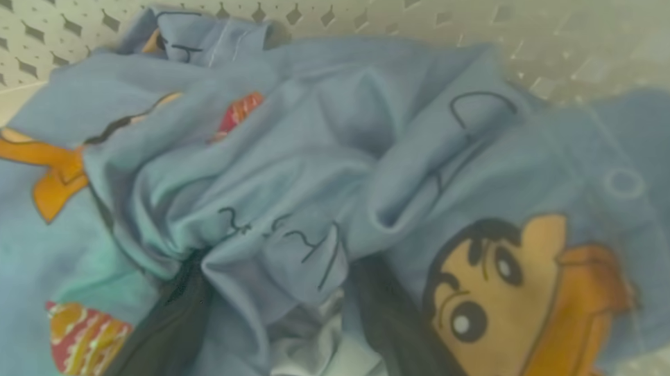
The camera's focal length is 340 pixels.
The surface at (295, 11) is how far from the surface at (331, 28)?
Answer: 1.5 cm
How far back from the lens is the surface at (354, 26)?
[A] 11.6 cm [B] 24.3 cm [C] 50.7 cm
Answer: A
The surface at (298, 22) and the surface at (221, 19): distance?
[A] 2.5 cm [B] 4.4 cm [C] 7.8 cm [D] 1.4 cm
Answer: A
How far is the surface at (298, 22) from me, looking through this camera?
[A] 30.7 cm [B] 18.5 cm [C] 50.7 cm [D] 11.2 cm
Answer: D
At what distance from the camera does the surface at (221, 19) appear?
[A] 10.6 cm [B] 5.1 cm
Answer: A
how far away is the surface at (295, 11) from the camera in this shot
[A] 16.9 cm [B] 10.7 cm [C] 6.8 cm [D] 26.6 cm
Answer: B
